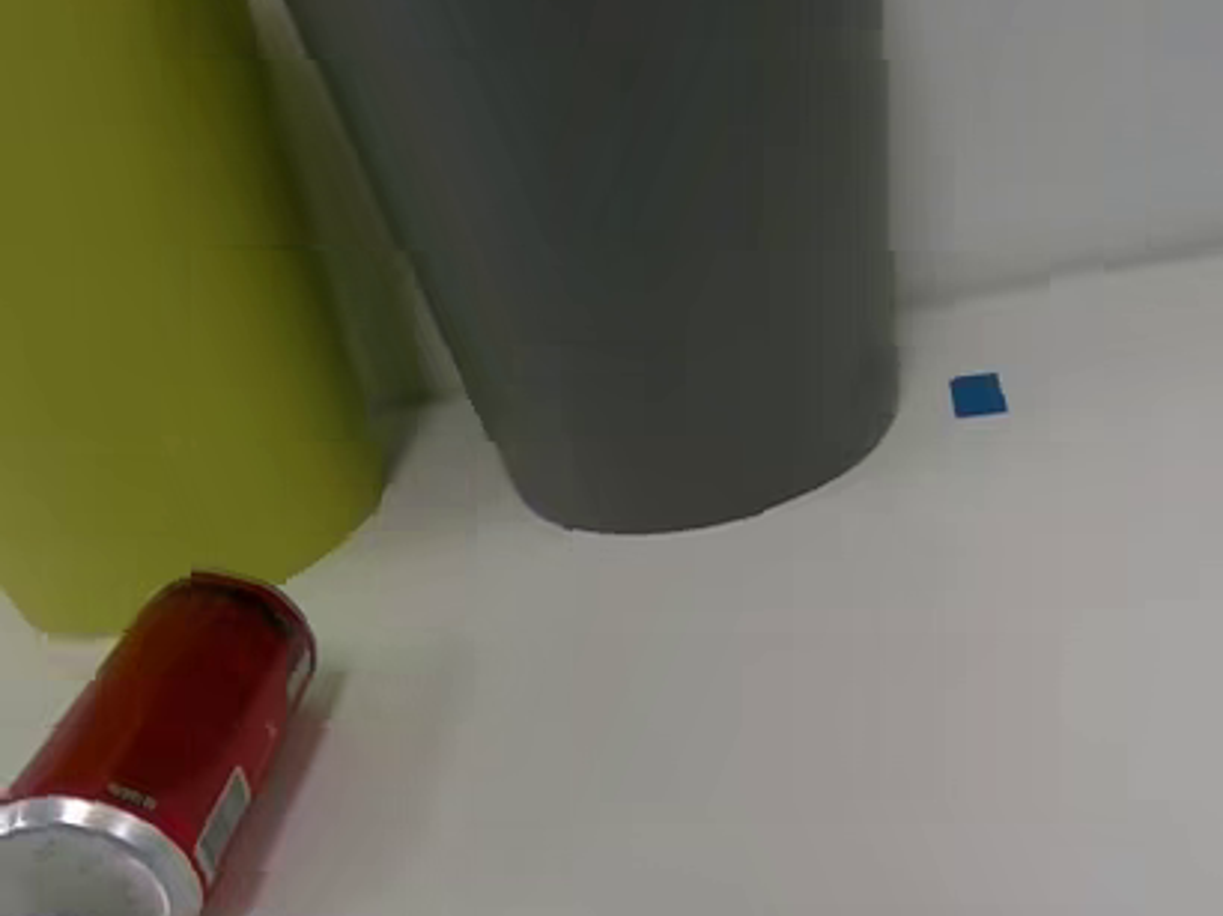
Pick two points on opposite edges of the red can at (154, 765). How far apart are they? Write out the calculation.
Physical size ≈ 5.2 cm
Opposite edges: (60, 719), (250, 812)
Apparent size = √((250 − 60)² + (812 − 719)²) = 212 px
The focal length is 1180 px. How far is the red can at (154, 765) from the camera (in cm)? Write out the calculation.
Distance = focal length × physical size / apparent size = 1180 × 5.2 / 212 = 28.9 cm
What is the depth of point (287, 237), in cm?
42.0
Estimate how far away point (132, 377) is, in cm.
38.1
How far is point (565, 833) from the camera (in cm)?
29.6
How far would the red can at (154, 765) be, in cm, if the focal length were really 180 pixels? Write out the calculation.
Distance = focal length × physical size / apparent size = 180 × 5.2 / 212 = 4.4 cm
